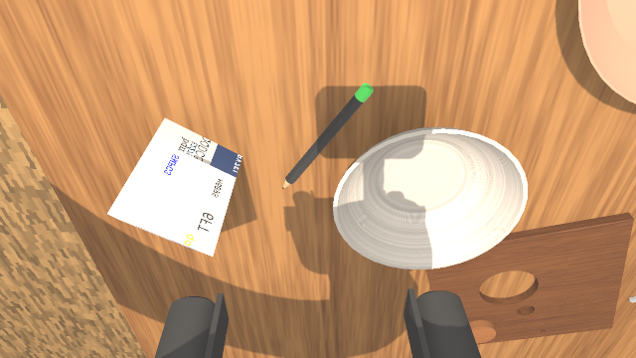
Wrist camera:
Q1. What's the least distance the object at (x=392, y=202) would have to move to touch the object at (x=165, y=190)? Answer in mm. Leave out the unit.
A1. 70

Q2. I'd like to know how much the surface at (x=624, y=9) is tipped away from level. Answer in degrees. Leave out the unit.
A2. 0

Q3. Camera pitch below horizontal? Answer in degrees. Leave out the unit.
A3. 50

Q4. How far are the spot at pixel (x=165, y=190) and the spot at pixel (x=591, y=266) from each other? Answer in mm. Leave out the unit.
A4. 360

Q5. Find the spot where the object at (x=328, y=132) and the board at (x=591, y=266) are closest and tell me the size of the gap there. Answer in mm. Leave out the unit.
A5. 135

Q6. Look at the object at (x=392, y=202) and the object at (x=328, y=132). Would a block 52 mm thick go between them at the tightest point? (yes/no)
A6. no

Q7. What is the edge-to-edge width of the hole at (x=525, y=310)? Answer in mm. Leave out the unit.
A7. 17

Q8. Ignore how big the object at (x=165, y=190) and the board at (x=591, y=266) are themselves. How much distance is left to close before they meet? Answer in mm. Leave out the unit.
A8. 179

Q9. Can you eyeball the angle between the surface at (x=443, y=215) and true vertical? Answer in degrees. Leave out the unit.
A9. 53

